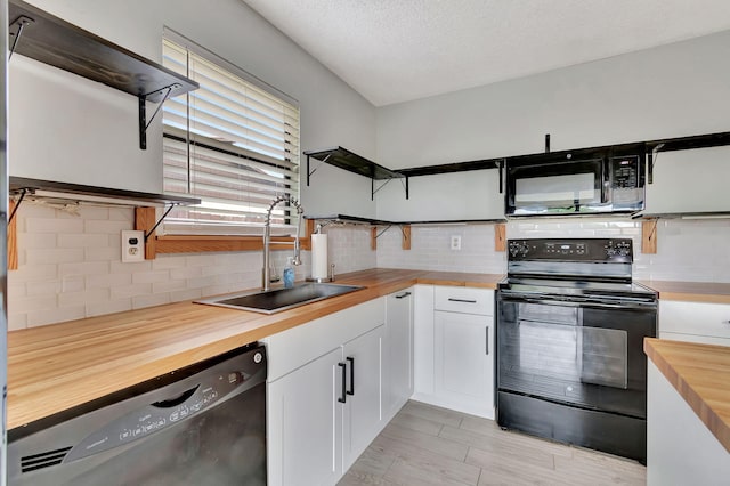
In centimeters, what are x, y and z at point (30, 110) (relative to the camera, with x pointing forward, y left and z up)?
(106, 105, 42)

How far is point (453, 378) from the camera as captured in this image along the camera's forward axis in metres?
2.29

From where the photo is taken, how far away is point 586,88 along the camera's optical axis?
2486mm

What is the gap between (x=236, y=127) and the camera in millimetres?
1791

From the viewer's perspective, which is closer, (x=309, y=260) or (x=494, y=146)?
(x=309, y=260)

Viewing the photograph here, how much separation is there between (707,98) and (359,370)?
2.80 metres

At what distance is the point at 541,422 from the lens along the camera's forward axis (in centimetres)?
201

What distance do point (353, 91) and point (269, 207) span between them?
5.02 feet

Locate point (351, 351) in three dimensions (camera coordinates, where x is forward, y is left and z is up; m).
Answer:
(1.67, 0.06, -0.54)

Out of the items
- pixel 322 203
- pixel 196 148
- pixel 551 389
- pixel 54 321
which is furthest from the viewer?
pixel 322 203

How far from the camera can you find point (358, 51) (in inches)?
90.4

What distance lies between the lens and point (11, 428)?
60 cm

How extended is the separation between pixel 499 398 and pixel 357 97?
101 inches

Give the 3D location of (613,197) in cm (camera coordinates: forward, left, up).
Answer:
(210, -154, 28)

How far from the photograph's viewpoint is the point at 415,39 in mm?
2145

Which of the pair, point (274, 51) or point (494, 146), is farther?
point (494, 146)

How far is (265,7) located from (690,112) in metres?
2.76

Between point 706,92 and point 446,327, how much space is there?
7.50 feet

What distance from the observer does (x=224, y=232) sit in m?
1.75

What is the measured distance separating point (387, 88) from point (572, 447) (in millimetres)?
2842

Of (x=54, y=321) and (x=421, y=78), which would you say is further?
(x=421, y=78)

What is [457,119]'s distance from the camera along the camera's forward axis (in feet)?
9.59

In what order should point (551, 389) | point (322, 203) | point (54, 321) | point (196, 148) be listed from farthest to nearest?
point (322, 203) → point (551, 389) → point (196, 148) → point (54, 321)
